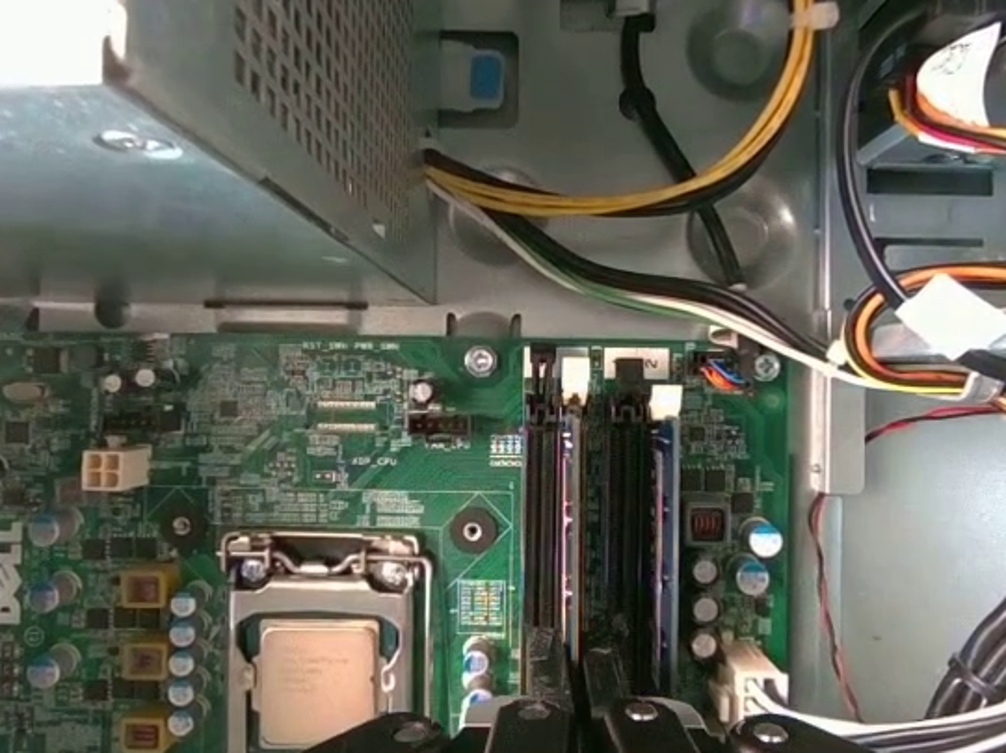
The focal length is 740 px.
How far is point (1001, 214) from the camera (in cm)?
19.2
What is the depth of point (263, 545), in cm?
18.5
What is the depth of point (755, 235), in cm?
19.9
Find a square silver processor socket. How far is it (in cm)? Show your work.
Location: (317, 668)
Edges: (255, 684), (378, 684)
Apparent size = 378 - 255 = 123 px
Actual size ~ 3.1 cm
Depth = focal length * actual size / apparent size = 740 * 3.1 / 123 = 18.7 cm
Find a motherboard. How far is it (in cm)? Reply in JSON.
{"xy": [225, 549], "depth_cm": 18.4}
